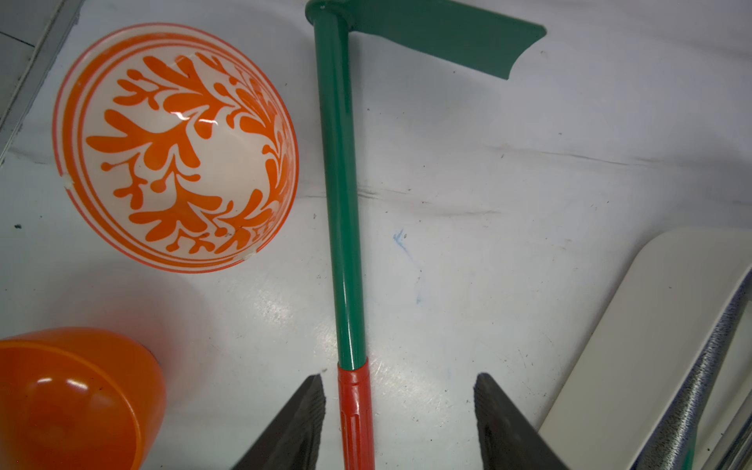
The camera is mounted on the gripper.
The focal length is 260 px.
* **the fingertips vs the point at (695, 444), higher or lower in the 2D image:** higher
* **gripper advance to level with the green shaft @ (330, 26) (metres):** 0.134
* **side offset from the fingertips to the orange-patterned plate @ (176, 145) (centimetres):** left: 12.9
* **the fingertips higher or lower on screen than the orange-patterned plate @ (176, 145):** lower
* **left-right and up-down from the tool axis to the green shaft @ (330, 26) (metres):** left: 0.035, up: 0.122
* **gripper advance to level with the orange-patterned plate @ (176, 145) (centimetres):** 10.4
